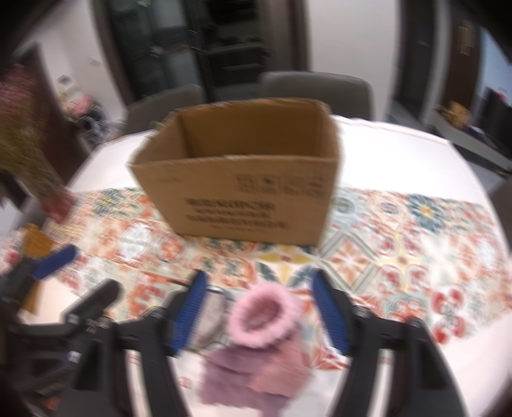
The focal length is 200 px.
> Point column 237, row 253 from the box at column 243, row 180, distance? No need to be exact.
5in.
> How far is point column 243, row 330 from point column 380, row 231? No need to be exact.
10in.
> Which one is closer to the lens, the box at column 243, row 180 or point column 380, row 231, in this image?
The box at column 243, row 180.
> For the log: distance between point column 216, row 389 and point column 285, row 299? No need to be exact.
6in.
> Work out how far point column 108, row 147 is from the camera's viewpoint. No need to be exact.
25in.
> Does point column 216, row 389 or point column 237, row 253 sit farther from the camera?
Point column 237, row 253.
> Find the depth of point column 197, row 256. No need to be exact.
11in.
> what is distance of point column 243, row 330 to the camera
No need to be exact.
7in.
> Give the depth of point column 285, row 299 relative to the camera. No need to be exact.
7in.
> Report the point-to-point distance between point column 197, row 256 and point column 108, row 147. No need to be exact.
30in.
